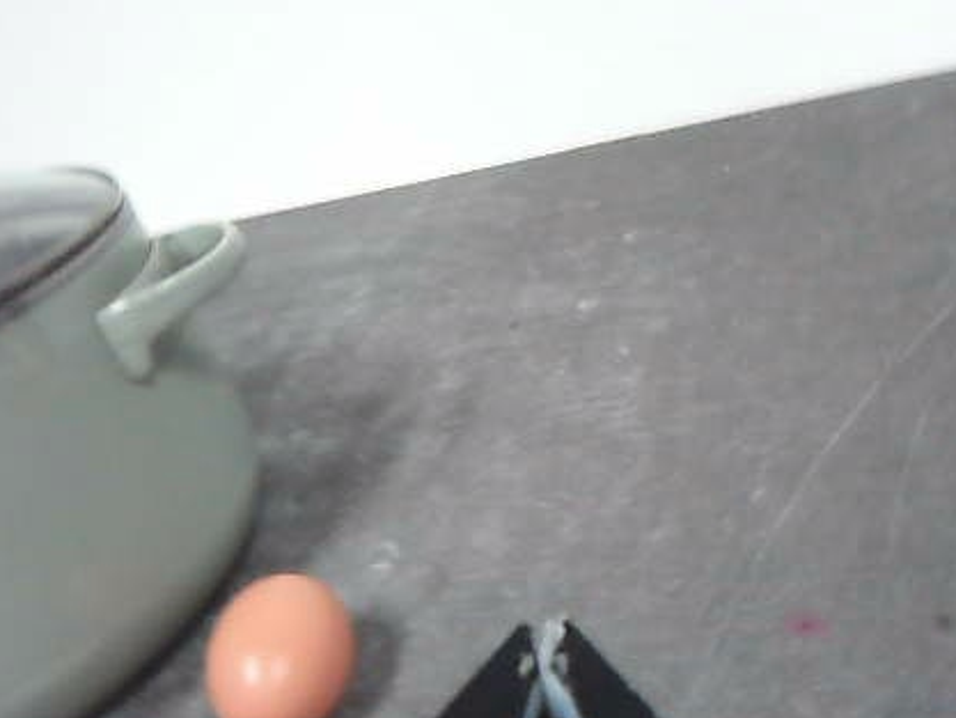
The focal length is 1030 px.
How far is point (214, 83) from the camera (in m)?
0.786
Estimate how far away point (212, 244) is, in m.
0.366
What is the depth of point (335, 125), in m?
0.791
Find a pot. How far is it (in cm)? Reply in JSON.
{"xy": [30, 464], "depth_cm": 30.1}
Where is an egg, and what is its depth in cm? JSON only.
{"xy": [280, 650], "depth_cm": 30.2}
